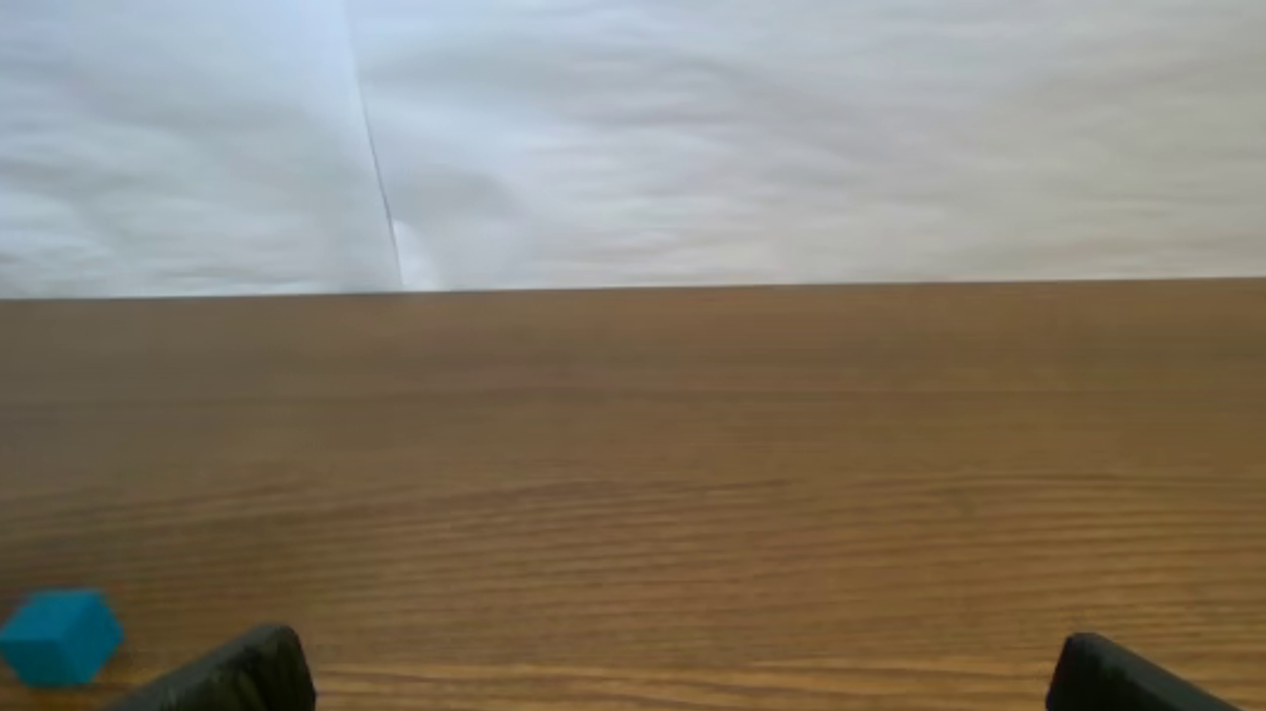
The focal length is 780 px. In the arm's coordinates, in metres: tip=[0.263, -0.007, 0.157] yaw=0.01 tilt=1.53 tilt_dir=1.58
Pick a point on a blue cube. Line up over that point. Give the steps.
Blue cube: at (60, 638)
Where the gripper would land: below the image
Offset right in the image ≈ -0.247 m
Offset up in the image ≈ 0.142 m
Image right, in the arm's axes = (cos(yaw), sin(yaw)) = (cos(0.01), sin(0.01)) = (1.000, 0.010)
Image up, in the arm's axes = (-sin(yaw), cos(yaw)) = (-0.010, 1.000)
Move = offset right × image right + offset up × image up = -0.247 × (1.000, 0.010) + 0.142 × (-0.010, 1.000) = (-0.248, 0.140) m
Goal = tip + move = (0.263, -0.007) + (-0.248, 0.140) = (0.015, 0.133) m
Distance to move = √((-0.248)² + 0.140²) = 0.285 m
Already lined up (within 0.02 m)? 0.285 ≥ 0.02, so no
